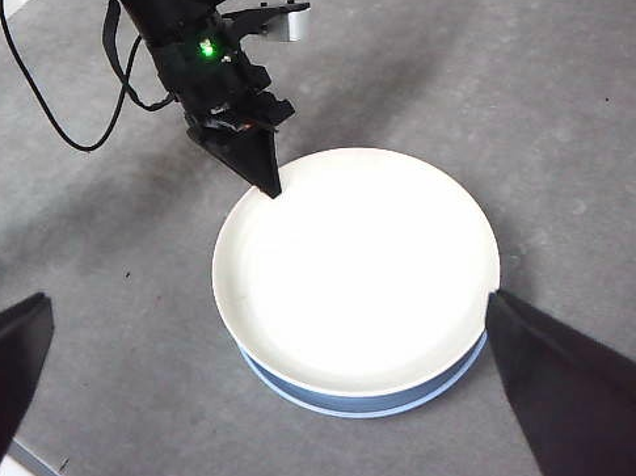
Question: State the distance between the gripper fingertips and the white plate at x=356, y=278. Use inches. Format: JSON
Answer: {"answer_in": 13.1}

